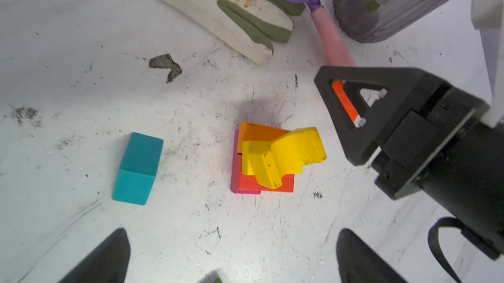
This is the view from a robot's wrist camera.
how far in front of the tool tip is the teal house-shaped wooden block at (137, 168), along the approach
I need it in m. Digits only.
0.093
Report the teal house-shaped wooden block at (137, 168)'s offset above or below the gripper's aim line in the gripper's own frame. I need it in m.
0.039 down
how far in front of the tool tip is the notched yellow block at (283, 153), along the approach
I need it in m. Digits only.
0.099
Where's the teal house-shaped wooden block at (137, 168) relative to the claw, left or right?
left
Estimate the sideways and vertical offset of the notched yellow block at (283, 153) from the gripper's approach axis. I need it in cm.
4.2 right; 3.1 down
